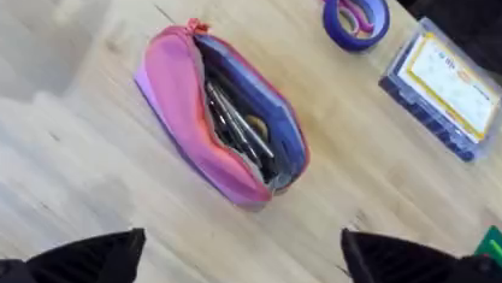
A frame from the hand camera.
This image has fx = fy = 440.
**Question:** Tell me if the bag would slide into a 6 centimeters opening without touching the sides. Return a boolean.
**Answer:** false

**Question:** What's the biggest dimension of the bag? In centimetres, please. Digits only.
**Answer:** 22.2

**Question:** Camera distance of the bag? In centimetres, please. Digits only.
**Answer:** 51.5

